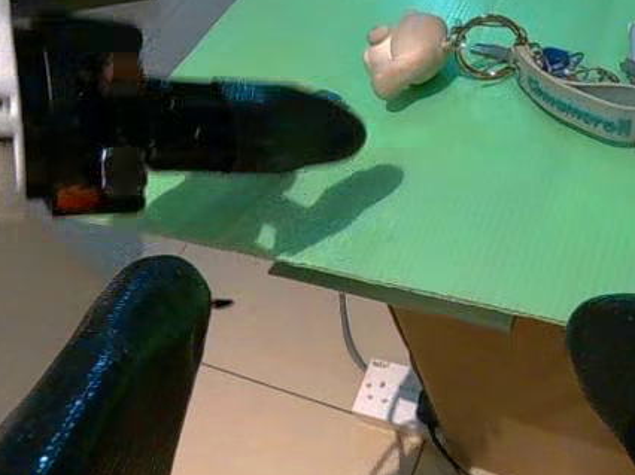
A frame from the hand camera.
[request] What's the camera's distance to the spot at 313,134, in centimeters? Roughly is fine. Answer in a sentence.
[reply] The estimated depth of the spot at 313,134 from the camera is 20 cm.
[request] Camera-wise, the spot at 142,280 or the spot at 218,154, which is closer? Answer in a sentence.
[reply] Of the spot at 142,280 and the spot at 218,154, the lower depth value goes to the spot at 142,280.
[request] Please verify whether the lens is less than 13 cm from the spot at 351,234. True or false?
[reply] false
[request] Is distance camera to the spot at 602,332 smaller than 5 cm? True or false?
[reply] false
